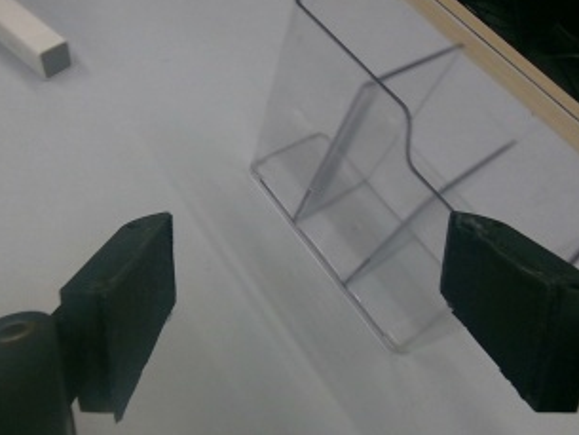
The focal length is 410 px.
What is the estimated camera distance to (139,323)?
3.05 inches

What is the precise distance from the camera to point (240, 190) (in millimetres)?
218

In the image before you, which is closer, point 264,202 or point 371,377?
point 371,377

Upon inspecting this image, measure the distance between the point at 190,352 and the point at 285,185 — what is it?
96 millimetres

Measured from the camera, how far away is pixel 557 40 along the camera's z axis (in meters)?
1.531

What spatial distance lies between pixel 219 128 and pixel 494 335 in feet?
0.625

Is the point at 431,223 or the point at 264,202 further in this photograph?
the point at 264,202

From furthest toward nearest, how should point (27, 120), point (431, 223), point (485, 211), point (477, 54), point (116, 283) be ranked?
point (477, 54) → point (485, 211) → point (27, 120) → point (431, 223) → point (116, 283)

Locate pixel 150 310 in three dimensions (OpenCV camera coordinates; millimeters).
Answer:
(-28, 19, 83)

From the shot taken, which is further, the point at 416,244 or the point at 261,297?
the point at 261,297

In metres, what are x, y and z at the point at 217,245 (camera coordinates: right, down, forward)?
(-0.035, 0.014, 0.199)

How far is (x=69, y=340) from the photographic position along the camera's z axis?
0.214 feet

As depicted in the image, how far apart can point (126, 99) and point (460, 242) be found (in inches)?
8.01

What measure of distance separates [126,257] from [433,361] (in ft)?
0.554

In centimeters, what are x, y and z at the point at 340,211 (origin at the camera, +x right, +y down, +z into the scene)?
(2.2, -0.2, 17.9)

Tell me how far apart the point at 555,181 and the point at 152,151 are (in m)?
0.261

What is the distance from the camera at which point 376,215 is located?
0.160 m

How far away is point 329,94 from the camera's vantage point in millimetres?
155

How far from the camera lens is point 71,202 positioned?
19.1cm

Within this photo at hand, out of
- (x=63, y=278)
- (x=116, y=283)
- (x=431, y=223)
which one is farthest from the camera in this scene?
(x=63, y=278)

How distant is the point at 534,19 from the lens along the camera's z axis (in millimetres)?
1412

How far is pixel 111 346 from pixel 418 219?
0.356 ft

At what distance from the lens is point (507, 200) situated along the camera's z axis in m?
0.265
